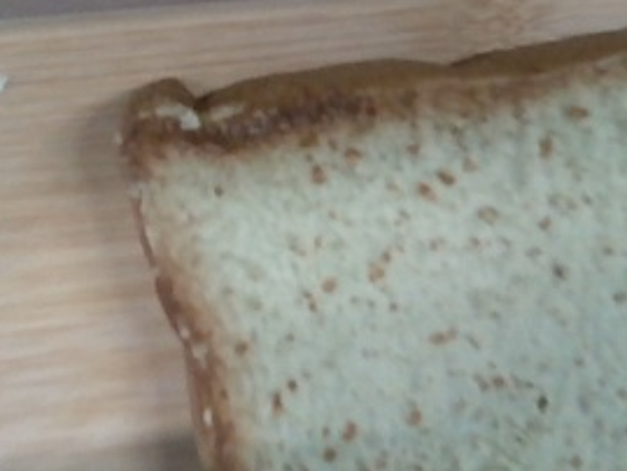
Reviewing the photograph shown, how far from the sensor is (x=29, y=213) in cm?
15.5

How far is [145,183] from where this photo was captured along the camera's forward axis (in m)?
0.14

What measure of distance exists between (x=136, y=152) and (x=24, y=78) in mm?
25

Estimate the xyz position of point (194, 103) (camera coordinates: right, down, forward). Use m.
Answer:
(-0.019, -0.021, 0.146)

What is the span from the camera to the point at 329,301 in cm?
15.2

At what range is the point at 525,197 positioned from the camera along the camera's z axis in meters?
0.15

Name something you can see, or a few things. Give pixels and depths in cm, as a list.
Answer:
- wooden cutting board (54, 264): 15.9 cm

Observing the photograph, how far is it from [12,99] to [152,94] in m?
0.02

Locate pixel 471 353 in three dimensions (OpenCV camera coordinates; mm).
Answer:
(28, 21, 159)

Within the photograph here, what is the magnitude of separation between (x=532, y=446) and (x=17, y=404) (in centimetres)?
9.5

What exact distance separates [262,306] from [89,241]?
0.111 feet

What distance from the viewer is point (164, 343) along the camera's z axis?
0.547ft

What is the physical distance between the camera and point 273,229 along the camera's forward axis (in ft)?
0.48

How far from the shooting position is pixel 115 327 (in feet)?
0.54

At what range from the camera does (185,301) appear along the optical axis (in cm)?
14.8
